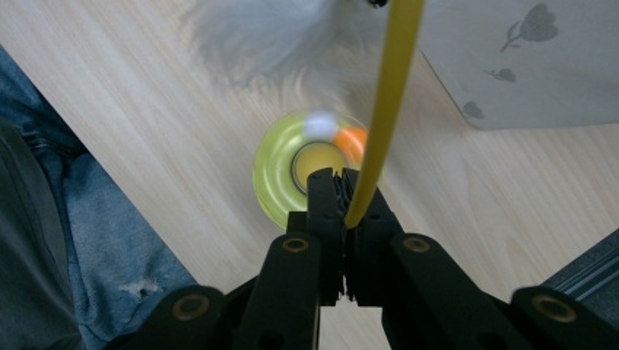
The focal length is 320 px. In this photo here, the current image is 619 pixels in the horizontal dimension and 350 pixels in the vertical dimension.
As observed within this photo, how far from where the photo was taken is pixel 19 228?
26.4cm

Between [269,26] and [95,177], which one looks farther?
[95,177]

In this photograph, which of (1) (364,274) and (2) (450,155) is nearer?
(1) (364,274)

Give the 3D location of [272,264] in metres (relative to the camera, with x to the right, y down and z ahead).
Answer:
(-0.008, 0.019, 0.067)

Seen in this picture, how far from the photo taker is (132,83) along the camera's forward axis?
0.877 feet

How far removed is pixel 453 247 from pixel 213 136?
0.242 m

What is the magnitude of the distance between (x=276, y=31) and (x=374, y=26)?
0.084 m

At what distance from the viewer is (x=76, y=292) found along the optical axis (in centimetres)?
28.4

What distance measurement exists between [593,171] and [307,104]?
27.8cm

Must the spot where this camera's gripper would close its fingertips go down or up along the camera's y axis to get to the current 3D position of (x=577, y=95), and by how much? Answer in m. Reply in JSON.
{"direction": "up", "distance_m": 0.050}

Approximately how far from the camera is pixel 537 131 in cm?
29.1

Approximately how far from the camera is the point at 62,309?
0.292 metres

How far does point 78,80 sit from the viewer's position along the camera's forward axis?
0.265 metres

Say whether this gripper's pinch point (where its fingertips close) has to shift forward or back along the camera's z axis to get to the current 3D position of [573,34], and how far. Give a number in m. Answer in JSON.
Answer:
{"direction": "forward", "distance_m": 0.037}

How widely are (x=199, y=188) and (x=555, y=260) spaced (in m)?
0.342

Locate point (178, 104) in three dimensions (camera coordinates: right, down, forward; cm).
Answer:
(-11.1, -6.0, 27.1)

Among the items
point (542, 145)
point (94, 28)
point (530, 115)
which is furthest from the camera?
point (542, 145)

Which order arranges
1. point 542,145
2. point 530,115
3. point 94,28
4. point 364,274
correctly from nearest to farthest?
point 364,274, point 530,115, point 94,28, point 542,145

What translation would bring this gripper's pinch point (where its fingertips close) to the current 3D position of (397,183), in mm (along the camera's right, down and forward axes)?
(72, 1, 176)

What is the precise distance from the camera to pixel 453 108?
284mm

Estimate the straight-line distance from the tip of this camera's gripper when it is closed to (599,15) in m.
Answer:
0.140

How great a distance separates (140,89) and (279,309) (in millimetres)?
271

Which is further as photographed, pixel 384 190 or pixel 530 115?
pixel 384 190

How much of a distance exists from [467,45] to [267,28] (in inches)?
6.18

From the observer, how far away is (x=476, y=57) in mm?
215

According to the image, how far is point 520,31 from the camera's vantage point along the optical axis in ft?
0.564

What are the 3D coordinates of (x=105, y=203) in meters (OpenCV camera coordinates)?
(-0.190, 0.027, 0.295)
